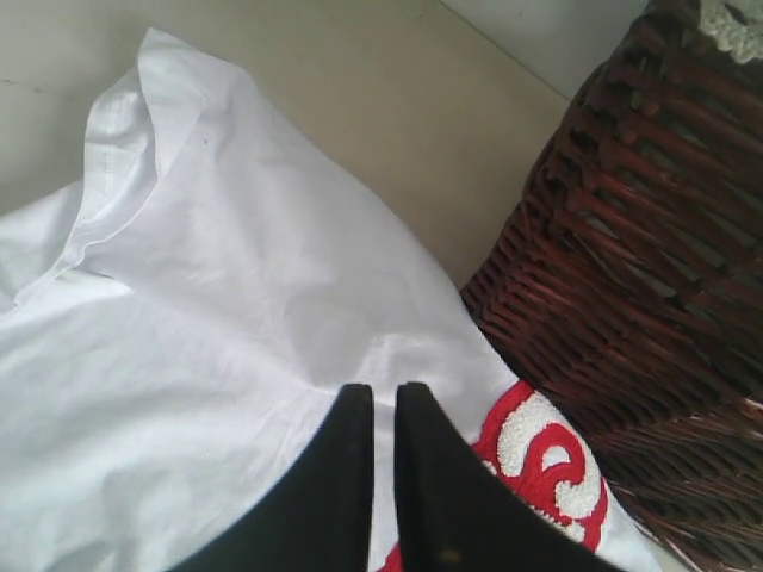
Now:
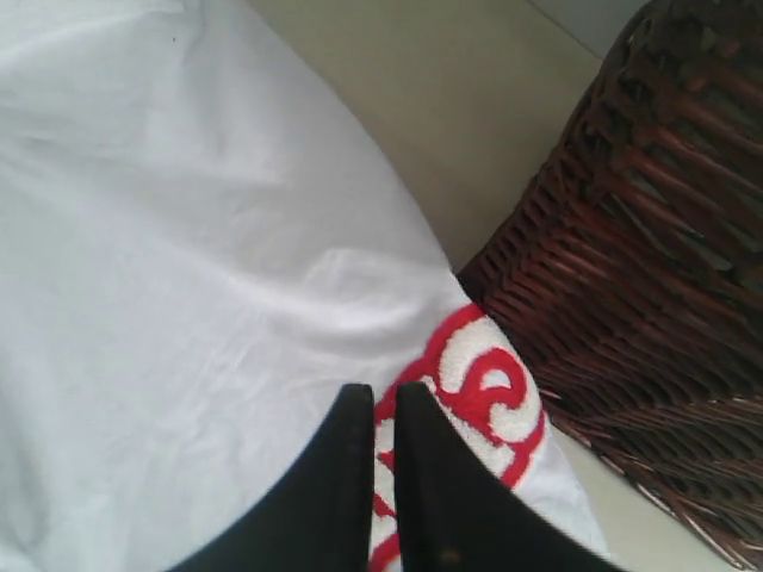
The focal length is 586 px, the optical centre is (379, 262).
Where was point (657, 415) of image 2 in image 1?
[629, 437]
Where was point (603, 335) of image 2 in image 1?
[575, 361]
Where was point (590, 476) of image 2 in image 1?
hidden
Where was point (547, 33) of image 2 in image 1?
[527, 85]
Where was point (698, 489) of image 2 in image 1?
[674, 511]
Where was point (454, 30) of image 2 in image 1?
[440, 82]
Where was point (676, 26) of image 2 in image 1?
[611, 89]
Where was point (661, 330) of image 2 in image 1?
[624, 355]
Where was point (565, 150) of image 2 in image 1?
[530, 193]
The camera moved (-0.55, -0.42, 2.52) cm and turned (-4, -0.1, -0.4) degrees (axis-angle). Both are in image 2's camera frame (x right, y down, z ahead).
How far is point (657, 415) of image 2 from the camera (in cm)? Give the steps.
Same point in image 1: (629, 437)
Lens distortion: small
With the camera's turn undone = (629, 437) rotated by (4, 0.1, 0.4) degrees = (625, 395)
Shift in x = 625 - 657 = -32 px
Pixels from centre = 625 - 379 = 246 px
Depth = (focal length × move right - pixels from centre × move ahead) / shift = (586 × (-0.55) - 246 × 2.52) / (-32) = (-322.3 - 619.92) / (-32) = -942.22 / (-32) = 29.4 cm
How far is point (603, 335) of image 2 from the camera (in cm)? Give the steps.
Same point in image 1: (575, 361)
Lens distortion: small
With the camera's turn undone = (575, 361) rotated by (4, 0.1, 0.4) degrees = (574, 321)
Shift in x = 574 - 603 = -29 px
Pixels from centre = 574 - 379 = 195 px
Depth = (focal length × move right - pixels from centre × move ahead) / shift = (586 × (-0.55) - 195 × 2.52) / (-29) = (-322.3 - 491.4) / (-29) = -813.7 / (-29) = 28.1 cm
